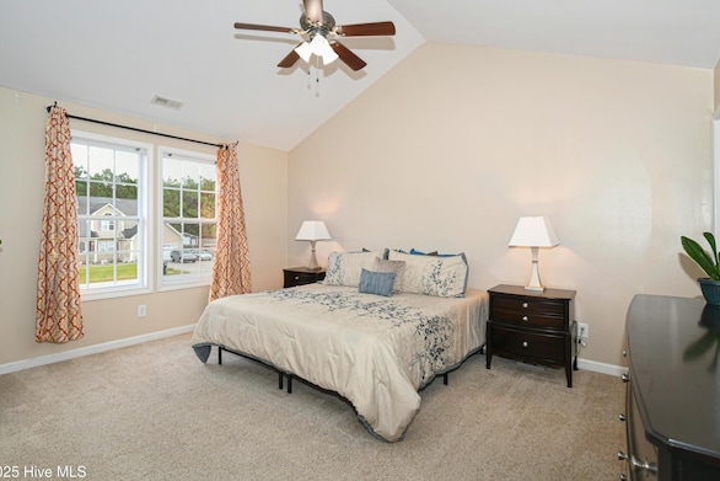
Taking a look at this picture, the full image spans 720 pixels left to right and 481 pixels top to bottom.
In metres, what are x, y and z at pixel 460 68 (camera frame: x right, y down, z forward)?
(1.09, -1.87, 4.10)

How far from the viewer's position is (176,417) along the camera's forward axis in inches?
104

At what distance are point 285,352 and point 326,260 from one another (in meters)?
2.64

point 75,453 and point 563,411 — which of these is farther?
point 563,411

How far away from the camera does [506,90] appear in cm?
382

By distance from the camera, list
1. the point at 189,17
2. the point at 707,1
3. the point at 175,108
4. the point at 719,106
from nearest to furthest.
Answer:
the point at 707,1, the point at 719,106, the point at 189,17, the point at 175,108

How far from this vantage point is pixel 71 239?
145 inches

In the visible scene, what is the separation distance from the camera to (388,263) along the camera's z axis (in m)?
3.98

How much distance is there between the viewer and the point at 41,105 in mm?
3603

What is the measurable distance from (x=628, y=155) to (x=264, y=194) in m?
4.37

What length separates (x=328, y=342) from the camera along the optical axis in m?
2.60

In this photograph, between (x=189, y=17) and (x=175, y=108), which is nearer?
(x=189, y=17)

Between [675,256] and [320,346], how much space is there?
2.96 meters

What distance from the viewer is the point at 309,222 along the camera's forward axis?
202 inches

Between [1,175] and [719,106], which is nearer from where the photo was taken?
[719,106]

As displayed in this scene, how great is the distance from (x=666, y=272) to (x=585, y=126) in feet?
4.69

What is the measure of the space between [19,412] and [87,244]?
184cm

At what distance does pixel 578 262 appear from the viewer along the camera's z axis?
11.5 ft

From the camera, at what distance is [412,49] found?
4.42 m

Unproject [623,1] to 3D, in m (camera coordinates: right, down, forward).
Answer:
(1.59, -1.44, 2.24)

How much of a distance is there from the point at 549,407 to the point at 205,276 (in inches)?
164

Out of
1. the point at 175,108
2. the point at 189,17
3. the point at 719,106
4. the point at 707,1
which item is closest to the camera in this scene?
the point at 707,1

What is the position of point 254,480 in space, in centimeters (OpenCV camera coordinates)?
(-54, 124, 202)
